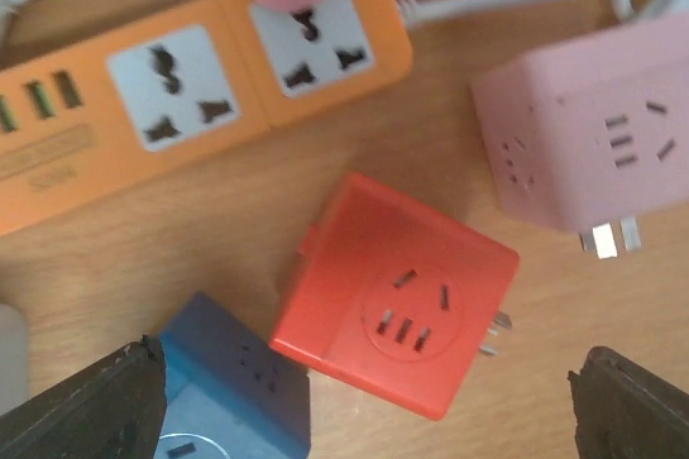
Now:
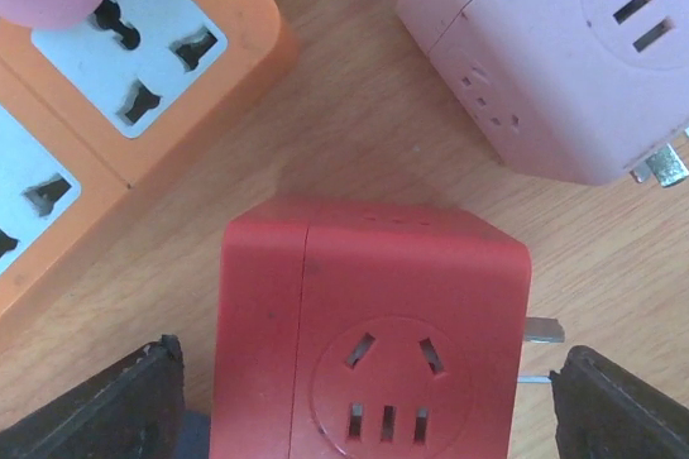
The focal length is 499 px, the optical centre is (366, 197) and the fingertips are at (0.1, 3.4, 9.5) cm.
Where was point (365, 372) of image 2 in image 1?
[402, 293]
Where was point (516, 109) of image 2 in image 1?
[536, 174]
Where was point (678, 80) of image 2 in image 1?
[631, 190]
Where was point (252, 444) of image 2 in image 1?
[315, 314]
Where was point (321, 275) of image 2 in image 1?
[402, 225]
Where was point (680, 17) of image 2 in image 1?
[642, 157]
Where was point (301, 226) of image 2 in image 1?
[398, 193]
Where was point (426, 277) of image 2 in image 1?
[459, 249]
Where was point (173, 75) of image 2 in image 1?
[330, 68]
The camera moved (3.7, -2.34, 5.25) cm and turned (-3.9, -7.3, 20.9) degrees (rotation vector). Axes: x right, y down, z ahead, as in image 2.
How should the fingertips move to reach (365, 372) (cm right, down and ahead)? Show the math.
Match in image 1: (402, 293)
Lens distortion: small
Without the rotation = (402, 293) rotated by (3.9, 7.3, -20.9) degrees = (491, 230)
Disparity in y = 230 − 372 = -142 px
Pixels from centre = 230 − 197 = 33 px
Depth = (focal length × move down − pixels from centre × move ahead) / disparity = (499 × (-2.34) − 33 × 5.25) / (-142) = (-1167.66 − 173.25) / (-142) = -1340.91 / (-142) = 9.4 cm
Right of the camera = (x − centre x) × depth / focal length = (365 − 366) × 9.4 / 499 = 0.0 cm
Down from the camera = (y − centre y) × depth / focal length = (372 − 197) × 9.4 / 499 = 3.3 cm
From the fingertips = (right, down, depth) − fingertips = (0.0, 3.3, 9.4) − (0.1, 3.4, 9.5) = (-0.1, -0.1, -0.1) cm
Between the fingers? yes
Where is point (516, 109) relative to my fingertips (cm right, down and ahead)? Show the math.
Match in image 1: (536, 174)
Lens distortion: small
Without the rotation = (536, 174) rotated by (3.9, 7.3, -20.9) degrees = (584, 63)
Disparity in x = 584 − 516 = 68 px
Pixels from centre = 584 − 366 = 218 px
Depth = (focal length × move right − pixels from centre × move ahead) / disparity = (499 × 3.7 − 218 × 5.25) / 68 = (1846.3 − 1144.5) / 68 = 701.8 / 68 = 10.3 cm
Right of the camera = (x − centre x) × depth / focal length = (516 − 366) × 10.3 / 499 = 3.1 cm
Down from the camera = (y − centre y) × depth / focal length = (109 − 197) × 10.3 / 499 = -1.8 cm
From the fingertips = (right, down, depth) − fingertips = (3.1, -1.8, 10.3) − (0.1, 3.4, 9.5) = (3.0, -5.2, 0.8) cm
Between the fingers? no
